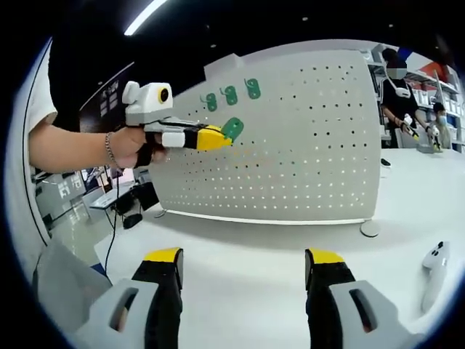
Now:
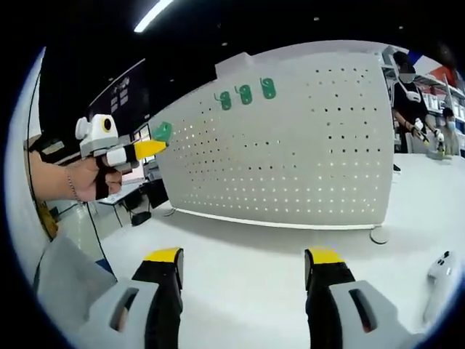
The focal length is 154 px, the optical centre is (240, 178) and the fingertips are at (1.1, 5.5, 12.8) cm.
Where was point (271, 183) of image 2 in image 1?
[258, 181]
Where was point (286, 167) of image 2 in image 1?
[272, 165]
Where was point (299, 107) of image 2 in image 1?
[284, 105]
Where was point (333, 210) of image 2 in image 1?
[321, 205]
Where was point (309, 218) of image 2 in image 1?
[297, 214]
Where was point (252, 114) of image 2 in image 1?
[238, 114]
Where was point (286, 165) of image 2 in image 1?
[272, 163]
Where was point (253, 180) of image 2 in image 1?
[241, 179]
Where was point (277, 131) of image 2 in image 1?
[263, 130]
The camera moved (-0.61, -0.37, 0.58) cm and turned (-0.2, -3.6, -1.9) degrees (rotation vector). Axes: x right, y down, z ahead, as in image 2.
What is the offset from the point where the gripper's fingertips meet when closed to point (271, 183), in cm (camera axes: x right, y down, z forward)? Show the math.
In image 1: (258, 181)
Lens distortion: small
With the camera's turn undone = (258, 181) rotated by (0.2, 3.6, 1.9) degrees = (268, 181)
Parallax in x = 268 - 271 = -3 px, too small to triangulate
Depth by eye ≈ 34.0 cm
Right of the camera = (x - centre x) × depth / focal length = (271 - 240) × 34.0 / 154 = 6.8 cm
Down from the camera = (y - centre y) × depth / focal length = (183 - 178) × 34.0 / 154 = 1.1 cm
From the fingertips = (right, down, depth) - fingertips = (6.8, 1.1, 34.0) - (1.1, 5.5, 12.8) = (5.7, -4.4, 21.2) cm
Between the fingers? no
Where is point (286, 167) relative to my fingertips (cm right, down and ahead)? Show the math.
In image 1: (272, 165)
Lens distortion: small
With the camera's turn undone = (272, 165) rotated by (0.2, 3.6, 1.9) degrees = (283, 166)
Parallax in x = 283 - 286 = -3 px, too small to triangulate
Depth by eye ≈ 31.0 cm
Right of the camera ≈ 9.6 cm
Down from the camera ≈ -2.3 cm
From the fingertips = (right, down, depth) - fingertips = (9.6, -2.3, 31.0) - (1.1, 5.5, 12.8) = (8.5, -7.8, 18.2) cm
Between the fingers? no
